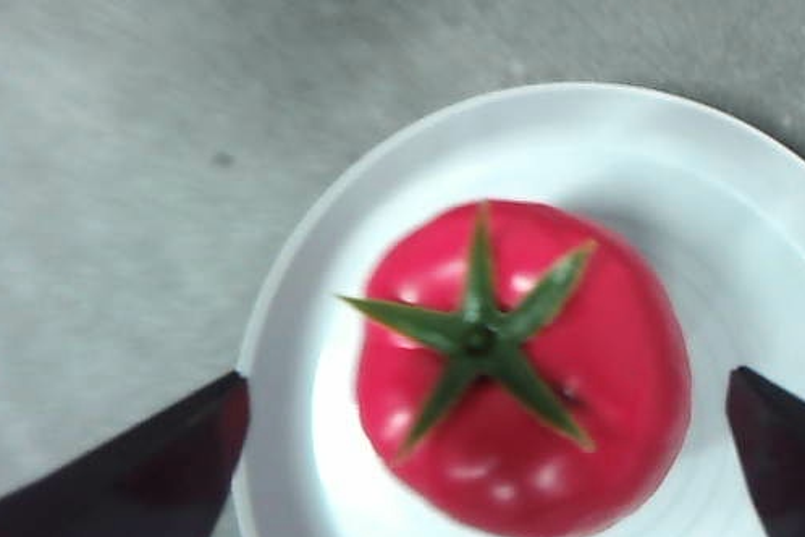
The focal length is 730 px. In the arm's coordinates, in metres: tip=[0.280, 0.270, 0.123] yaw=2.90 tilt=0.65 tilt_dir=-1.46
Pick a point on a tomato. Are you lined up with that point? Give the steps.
Tomato: pixel (519, 367)
Spot straight below the gripper: (528, 393)
Offset right in the picture ≈ -0.001 m
Offset up in the picture ≈ 0.006 m
Picture right, in the arm's axes = (cos(yaw), sin(yaw)) = (cos(2.90), sin(2.90)) = (-0.971, 0.239)
Picture up, in the arm's axes = (-sin(yaw), cos(yaw)) = (-0.239, -0.971)
Move = offset right × picture right + offset up × picture up = -0.001 × (-0.971, 0.239) + 0.006 × (-0.239, -0.971) = (0.000, -0.006) m
New position = tip + move = (0.280, 0.270) + (0.000, -0.006) = (0.280, 0.264) m
Distance to move = √(0.000² + (-0.006)²) = 0.006 m
Lined up (within 0.02 m)? 0.006 < 0.02, so yes
